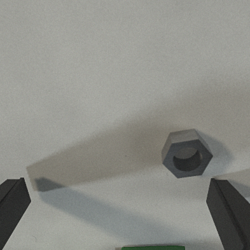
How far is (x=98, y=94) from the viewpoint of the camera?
94 millimetres

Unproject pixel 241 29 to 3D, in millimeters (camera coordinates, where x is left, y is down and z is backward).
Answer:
(-42, -34, -78)

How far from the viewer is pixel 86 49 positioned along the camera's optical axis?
0.09 metres

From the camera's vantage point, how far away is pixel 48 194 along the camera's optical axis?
12.3 cm

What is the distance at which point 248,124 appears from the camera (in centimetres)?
9.3

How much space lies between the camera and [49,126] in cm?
10.4

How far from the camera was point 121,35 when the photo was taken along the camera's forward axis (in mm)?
84

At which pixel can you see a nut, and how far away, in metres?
(189, 163), 0.099 metres

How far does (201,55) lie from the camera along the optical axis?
0.273 ft

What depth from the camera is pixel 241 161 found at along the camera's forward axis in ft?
0.33

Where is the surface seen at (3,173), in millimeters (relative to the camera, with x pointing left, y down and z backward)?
(66, 27, -119)
